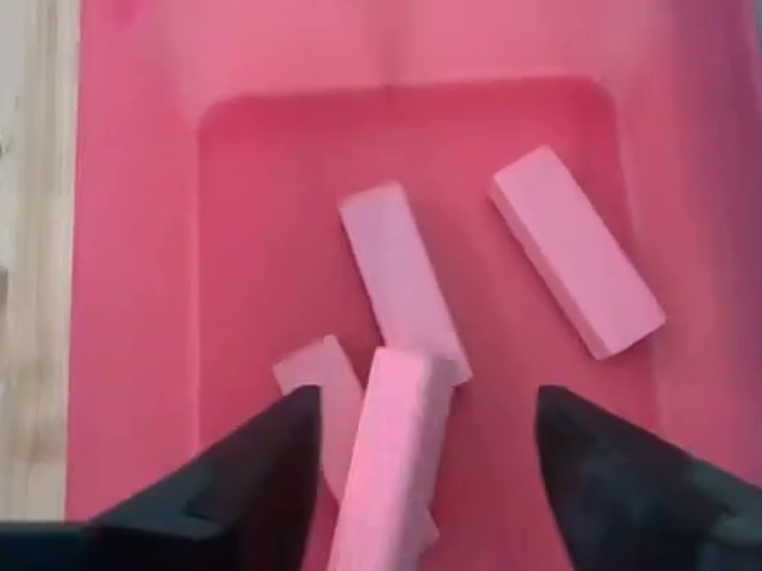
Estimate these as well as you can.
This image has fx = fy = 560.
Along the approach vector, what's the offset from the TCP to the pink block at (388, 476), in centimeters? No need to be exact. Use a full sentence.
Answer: Along where the gripper points, the separation between its tips and the pink block at (388, 476) is 5cm.
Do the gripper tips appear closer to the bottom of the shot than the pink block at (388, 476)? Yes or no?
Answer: No.
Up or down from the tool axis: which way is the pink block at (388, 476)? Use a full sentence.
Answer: To aim directly at the pink block at (388, 476), the end effector must shift, in its own frame, down.
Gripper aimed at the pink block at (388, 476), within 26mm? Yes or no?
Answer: no
